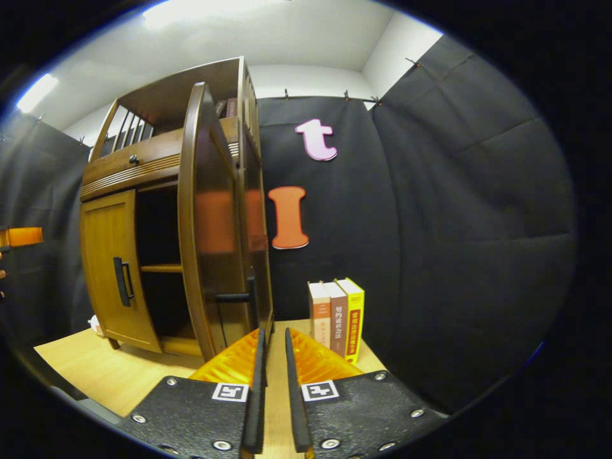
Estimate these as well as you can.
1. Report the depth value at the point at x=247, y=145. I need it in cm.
I'd say 47.4 cm.
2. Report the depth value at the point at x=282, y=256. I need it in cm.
I'd say 91.6 cm.
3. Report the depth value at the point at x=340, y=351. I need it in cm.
I'd say 45.1 cm.
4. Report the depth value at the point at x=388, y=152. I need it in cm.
I'd say 102.6 cm.
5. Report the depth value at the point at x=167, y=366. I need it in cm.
I'd say 38.8 cm.
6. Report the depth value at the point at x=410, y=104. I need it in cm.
I'd say 75.7 cm.
